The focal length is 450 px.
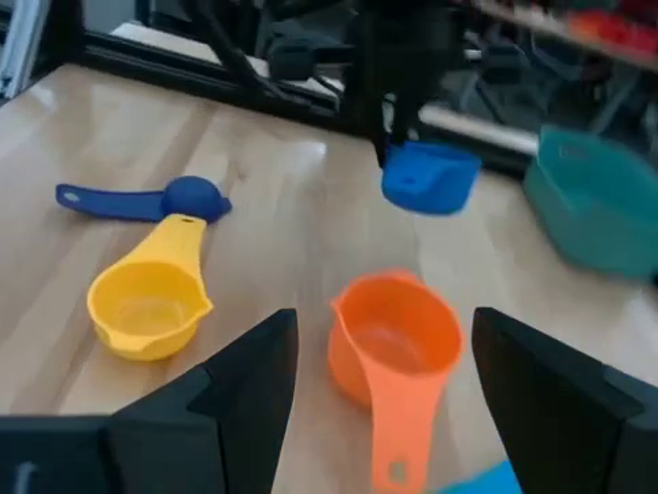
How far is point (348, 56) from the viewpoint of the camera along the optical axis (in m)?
0.313

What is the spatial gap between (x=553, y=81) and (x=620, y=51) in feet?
1.924

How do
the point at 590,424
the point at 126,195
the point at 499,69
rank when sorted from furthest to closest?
the point at 126,195 → the point at 499,69 → the point at 590,424

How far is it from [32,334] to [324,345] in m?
0.179

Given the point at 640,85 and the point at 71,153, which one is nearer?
the point at 71,153

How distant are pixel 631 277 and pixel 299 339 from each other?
1.297ft

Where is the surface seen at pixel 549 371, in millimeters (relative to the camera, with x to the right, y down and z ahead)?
(36, 20, 72)

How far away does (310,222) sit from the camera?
0.417 m

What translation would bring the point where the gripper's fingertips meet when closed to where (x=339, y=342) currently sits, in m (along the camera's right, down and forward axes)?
(-0.007, 0.039, 0.161)

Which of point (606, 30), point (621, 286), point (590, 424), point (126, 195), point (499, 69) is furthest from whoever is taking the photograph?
point (606, 30)

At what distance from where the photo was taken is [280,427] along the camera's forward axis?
0.287ft

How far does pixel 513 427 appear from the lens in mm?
84

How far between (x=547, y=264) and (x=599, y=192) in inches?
7.83

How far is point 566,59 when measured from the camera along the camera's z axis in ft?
10.234

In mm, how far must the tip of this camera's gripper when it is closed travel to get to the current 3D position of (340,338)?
161

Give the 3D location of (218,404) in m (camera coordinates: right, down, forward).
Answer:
(-0.015, 0.022, 0.062)

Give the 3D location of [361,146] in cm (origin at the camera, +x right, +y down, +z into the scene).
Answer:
(4.1, -12.7, 56.1)

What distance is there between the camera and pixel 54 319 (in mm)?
275

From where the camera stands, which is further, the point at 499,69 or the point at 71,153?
the point at 71,153

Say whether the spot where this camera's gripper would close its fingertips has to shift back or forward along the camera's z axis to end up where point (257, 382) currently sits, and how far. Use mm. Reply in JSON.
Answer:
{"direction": "back", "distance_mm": 36}

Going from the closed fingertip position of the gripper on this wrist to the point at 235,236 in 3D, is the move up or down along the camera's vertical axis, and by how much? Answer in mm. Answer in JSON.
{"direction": "up", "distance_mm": 28}

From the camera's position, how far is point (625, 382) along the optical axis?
0.066 m

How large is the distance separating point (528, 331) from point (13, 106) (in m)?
0.509

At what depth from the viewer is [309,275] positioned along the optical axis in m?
0.363

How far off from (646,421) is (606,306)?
45.4 cm

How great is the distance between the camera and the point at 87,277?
0.999 ft

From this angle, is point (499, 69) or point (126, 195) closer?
point (499, 69)
